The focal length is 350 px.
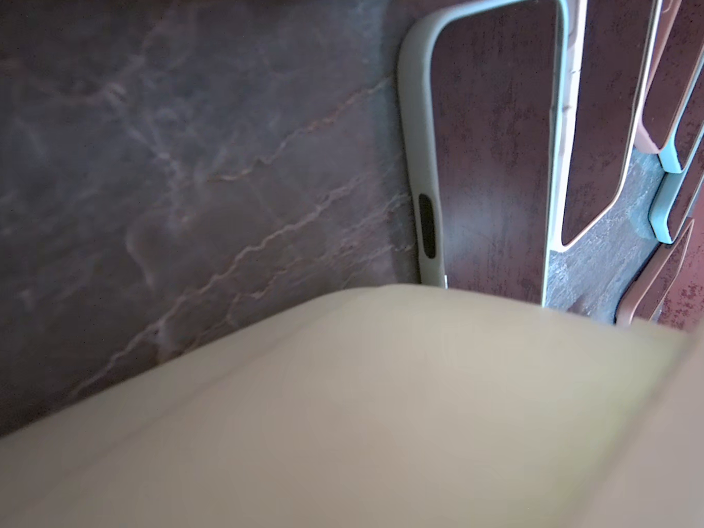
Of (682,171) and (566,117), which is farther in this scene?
(682,171)

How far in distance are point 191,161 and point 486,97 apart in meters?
0.086

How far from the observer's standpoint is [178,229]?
73 mm

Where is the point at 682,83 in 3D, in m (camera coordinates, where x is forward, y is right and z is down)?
(0.203, 0.197, -0.101)

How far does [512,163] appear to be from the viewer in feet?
0.406

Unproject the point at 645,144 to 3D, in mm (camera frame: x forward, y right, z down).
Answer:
(201, 172, -66)

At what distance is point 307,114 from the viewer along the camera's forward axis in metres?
0.082

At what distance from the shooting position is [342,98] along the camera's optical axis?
86 millimetres

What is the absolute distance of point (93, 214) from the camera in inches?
2.49

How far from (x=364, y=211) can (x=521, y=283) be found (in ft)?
0.301

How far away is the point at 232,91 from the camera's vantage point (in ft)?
0.231

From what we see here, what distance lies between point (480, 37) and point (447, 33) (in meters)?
0.014

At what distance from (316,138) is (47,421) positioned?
0.256 ft

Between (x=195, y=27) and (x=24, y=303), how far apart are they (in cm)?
5.5

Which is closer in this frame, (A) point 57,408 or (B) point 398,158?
(A) point 57,408

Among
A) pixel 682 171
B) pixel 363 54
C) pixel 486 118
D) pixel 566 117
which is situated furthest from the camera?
pixel 682 171

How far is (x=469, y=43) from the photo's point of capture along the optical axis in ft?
0.312

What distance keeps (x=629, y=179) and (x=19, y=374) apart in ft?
1.010

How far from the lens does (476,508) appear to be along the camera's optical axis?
3.6cm

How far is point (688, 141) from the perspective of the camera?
24.6 centimetres

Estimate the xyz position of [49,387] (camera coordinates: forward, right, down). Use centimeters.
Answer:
(6.8, -5.8, 2.2)

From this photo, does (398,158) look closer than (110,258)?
No

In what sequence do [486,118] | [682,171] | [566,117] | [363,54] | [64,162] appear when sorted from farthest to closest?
[682,171] → [566,117] → [486,118] → [363,54] → [64,162]
